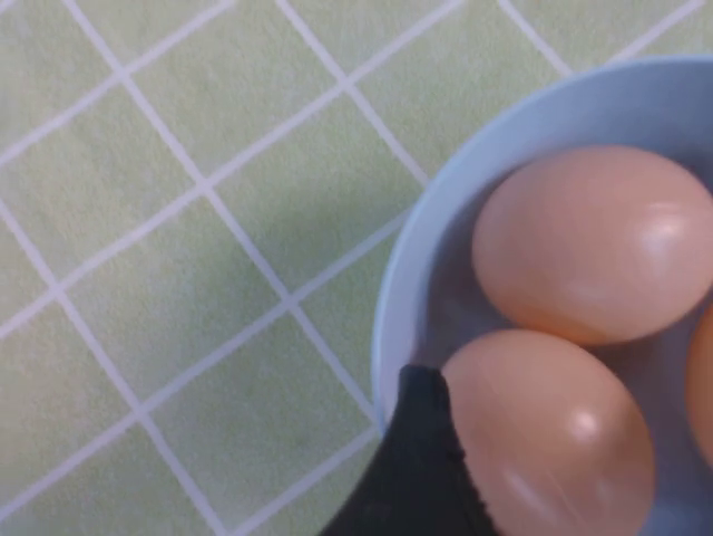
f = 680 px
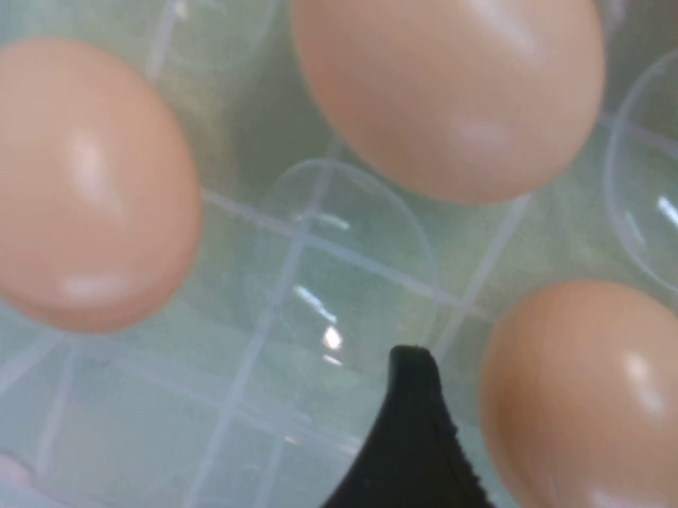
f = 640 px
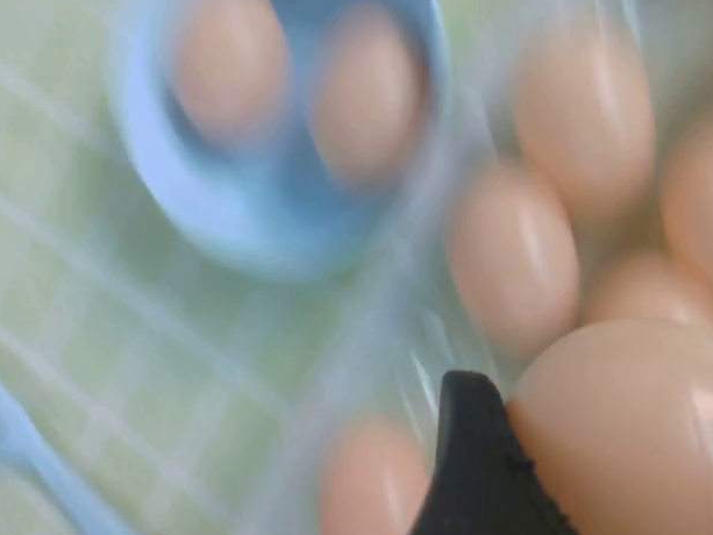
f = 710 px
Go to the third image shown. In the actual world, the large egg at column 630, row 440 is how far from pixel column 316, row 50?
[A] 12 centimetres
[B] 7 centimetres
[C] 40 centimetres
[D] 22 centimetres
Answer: [D]
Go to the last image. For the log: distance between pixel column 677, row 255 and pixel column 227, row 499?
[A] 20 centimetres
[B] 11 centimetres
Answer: [A]
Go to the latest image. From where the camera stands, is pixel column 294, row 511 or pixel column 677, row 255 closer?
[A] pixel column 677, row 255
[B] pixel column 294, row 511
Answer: [A]
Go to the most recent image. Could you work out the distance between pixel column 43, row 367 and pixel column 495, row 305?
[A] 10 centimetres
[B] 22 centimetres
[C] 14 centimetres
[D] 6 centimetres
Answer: [B]
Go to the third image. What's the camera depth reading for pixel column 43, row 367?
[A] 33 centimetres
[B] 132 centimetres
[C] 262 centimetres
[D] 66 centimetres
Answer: [A]
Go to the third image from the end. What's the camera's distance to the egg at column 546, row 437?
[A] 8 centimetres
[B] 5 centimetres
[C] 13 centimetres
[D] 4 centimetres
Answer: [C]
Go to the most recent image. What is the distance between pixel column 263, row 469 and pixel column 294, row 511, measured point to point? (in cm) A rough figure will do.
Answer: 2 centimetres
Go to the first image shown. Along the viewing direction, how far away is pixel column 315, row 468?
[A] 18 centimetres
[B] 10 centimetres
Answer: [A]
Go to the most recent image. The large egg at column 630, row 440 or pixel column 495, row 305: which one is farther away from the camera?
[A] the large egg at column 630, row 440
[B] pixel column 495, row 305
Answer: [B]
